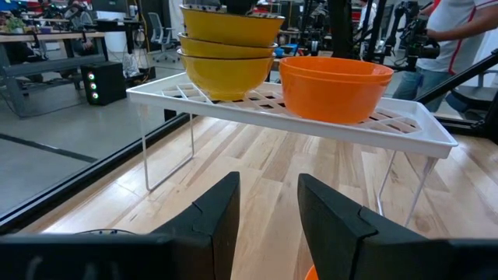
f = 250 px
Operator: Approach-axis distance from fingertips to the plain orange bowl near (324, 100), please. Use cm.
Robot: 14.6
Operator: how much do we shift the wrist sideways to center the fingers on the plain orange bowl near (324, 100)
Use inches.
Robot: 2.4 right
